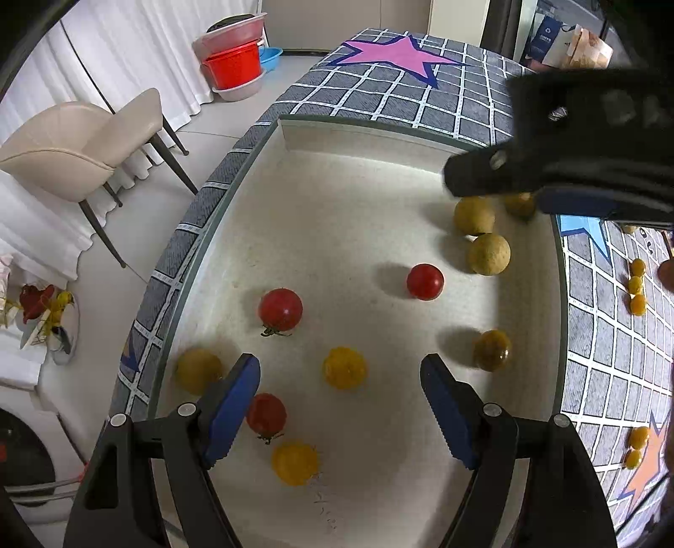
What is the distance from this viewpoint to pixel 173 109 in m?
0.972

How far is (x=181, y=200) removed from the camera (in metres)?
0.896

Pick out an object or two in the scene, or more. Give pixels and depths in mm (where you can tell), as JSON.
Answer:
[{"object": "yellow tomato", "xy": [344, 368], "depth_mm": 119}, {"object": "shallow cream tray", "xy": [337, 202], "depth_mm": 171}, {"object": "beige chair", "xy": [80, 143]}]

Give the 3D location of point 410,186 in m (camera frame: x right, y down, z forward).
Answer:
(0.052, -0.074, 0.174)

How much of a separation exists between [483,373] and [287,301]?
0.117 m

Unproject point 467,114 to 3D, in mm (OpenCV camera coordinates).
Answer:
(139, -188, 210)

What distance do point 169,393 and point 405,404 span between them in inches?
5.16

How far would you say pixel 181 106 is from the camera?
1.004 m

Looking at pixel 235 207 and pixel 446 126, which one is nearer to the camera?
pixel 235 207

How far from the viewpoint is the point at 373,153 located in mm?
179

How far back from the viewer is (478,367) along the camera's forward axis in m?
0.128

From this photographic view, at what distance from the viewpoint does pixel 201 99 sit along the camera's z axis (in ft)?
3.627

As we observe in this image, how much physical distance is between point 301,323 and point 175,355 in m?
0.075

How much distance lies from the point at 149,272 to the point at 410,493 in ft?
3.410

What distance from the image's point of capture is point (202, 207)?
0.592 ft

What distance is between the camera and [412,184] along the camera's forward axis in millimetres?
175

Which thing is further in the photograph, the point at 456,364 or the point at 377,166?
the point at 377,166

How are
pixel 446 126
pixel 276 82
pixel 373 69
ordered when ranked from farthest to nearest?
pixel 276 82 > pixel 373 69 > pixel 446 126
